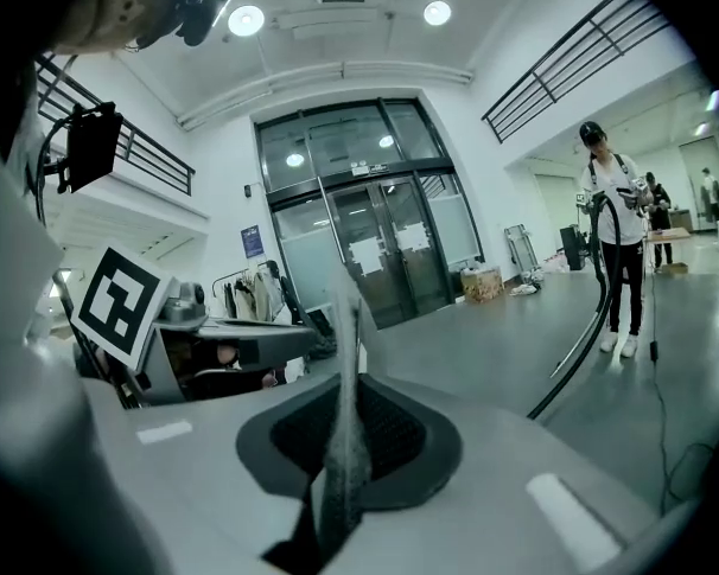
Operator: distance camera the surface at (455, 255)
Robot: ~3.04 m
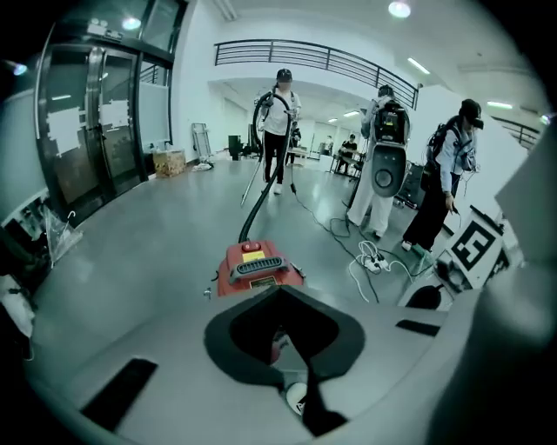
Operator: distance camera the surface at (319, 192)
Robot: ~2.17 m
